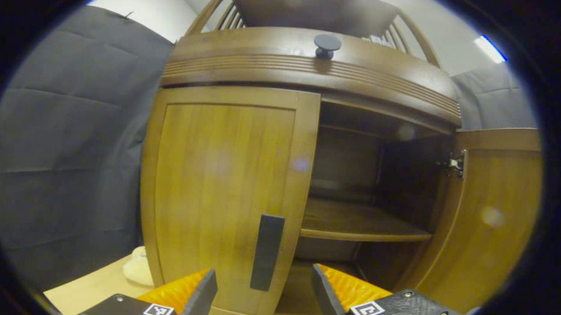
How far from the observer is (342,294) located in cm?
7.8

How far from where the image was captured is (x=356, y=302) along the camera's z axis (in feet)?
0.216

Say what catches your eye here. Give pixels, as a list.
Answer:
- dark vertical handle (267, 251)
- wooden shoe cabinet (306, 66)
- inner shelf (359, 227)

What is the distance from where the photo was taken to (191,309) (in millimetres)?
58

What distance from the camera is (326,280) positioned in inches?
3.83

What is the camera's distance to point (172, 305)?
0.056m
